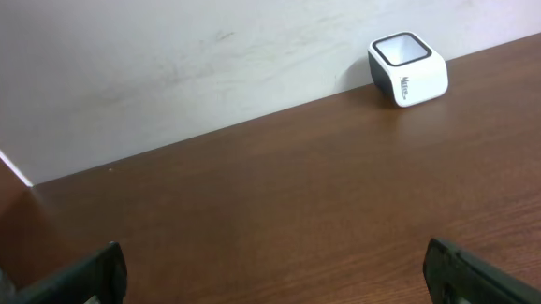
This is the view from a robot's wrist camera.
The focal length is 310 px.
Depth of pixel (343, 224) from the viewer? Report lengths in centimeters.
That's 32.7 centimeters.

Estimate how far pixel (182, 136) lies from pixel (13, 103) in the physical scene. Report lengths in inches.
13.1 inches

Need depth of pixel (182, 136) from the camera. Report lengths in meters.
Looks like 0.658 meters.

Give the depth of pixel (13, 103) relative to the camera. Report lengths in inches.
Maybe 24.0 inches.

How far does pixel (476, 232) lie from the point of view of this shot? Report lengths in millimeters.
About 271 millimeters from the camera.

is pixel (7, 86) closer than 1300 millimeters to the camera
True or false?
true

